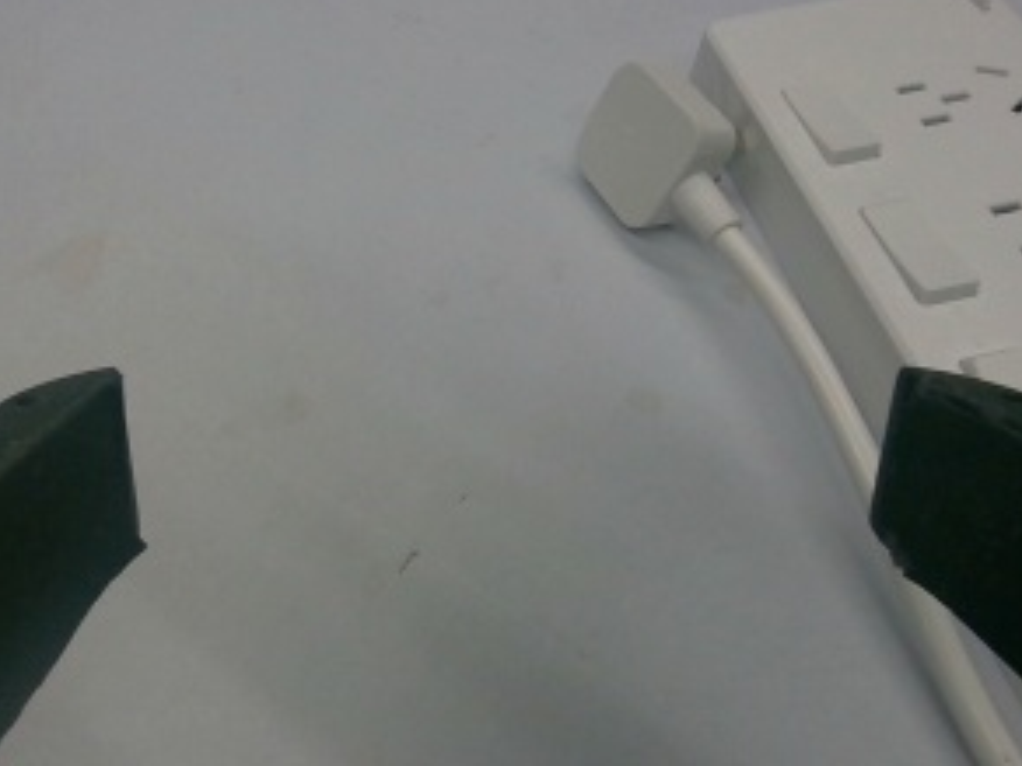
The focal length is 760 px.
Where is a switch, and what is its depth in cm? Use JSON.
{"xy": [845, 141], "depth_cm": 19.2}
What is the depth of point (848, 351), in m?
0.182
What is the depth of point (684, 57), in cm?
25.4
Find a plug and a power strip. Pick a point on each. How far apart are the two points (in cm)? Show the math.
Plug: pixel (659, 134), depth: about 19.7 cm
Power strip: pixel (957, 197), depth: about 18.4 cm
Gap in the image plane: about 7.2 cm
Depth gap = 19.7 - 18.4 = 1.3 cm
Straight-line distance = sqrt(gap in the image plane^2 + depth gap^2) = sqrt(7.2^2 + 1.3^2) = 7.3 cm
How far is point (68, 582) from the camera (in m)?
0.078
